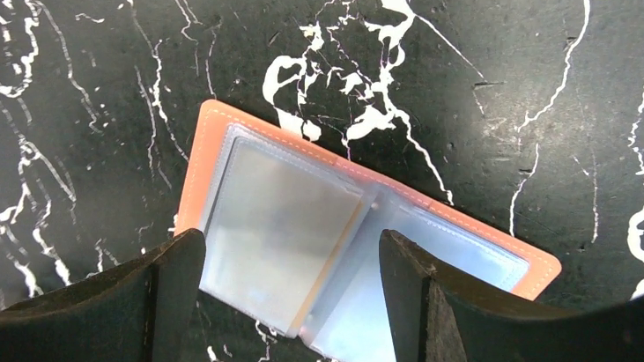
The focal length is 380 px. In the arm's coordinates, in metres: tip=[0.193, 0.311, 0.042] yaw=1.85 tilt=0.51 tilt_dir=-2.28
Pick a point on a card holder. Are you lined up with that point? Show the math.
Card holder: pixel (291, 209)
Spot straight below the gripper: (304, 213)
Gap right in the image ≈ -0.006 m
Gap up in the image ≈ 0.002 m
Image right, in the arm's axes = (cos(yaw), sin(yaw)) = (cos(1.85), sin(1.85)) = (-0.276, 0.961)
Image up, in the arm's axes = (-sin(yaw), cos(yaw)) = (-0.961, -0.276)
Move = gap right × image right + gap up × image up = -0.006 × (-0.276, 0.961) + 0.002 × (-0.961, -0.276) = (0.000, -0.006) m
New position = tip + move = (0.193, 0.311) + (0.000, -0.006) = (0.193, 0.305) m
Length of the move = √(0.000² + (-0.006)²) = 0.006 m
Lined up (within 0.02 m)? 0.006 < 0.02, so yes
